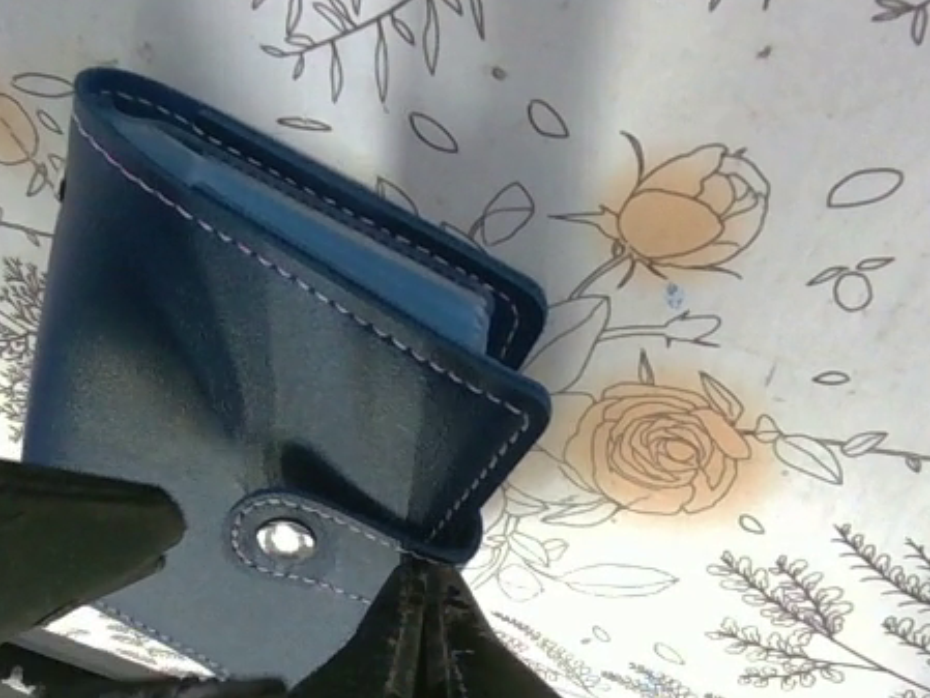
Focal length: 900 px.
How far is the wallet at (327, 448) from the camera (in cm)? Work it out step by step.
Actual size ≈ 7.4 cm
Opposite edges: (46, 301), (479, 528)
Size in the image = √((479 - 46)² + (528 - 301)²) = 489 px
Distance = focal length · actual size / size in the image = 900 · 7.4 / 489 = 13.6 cm
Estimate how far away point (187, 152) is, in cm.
12.0
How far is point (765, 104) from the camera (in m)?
0.105
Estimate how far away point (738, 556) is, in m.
0.150
